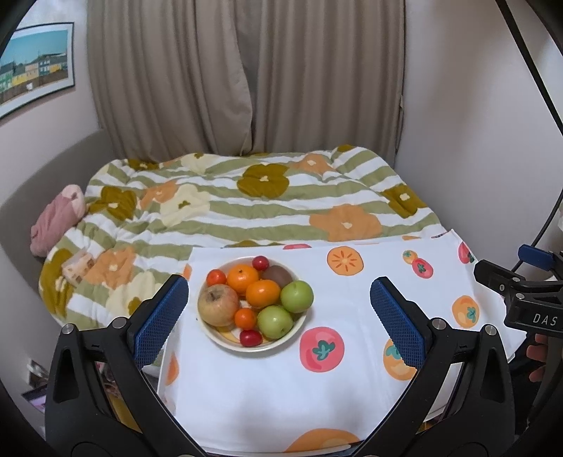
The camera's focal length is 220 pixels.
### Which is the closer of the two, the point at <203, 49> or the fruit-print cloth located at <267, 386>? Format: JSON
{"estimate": "fruit-print cloth located at <267, 386>"}

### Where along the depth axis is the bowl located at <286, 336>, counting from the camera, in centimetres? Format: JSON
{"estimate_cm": 29.3}

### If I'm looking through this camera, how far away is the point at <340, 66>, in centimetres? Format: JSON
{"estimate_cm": 107.5}

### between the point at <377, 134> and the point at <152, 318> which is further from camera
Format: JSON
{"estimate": "point at <377, 134>"}

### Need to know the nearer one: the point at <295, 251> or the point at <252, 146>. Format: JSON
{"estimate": "point at <295, 251>"}

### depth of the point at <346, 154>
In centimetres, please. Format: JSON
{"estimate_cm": 119.8}

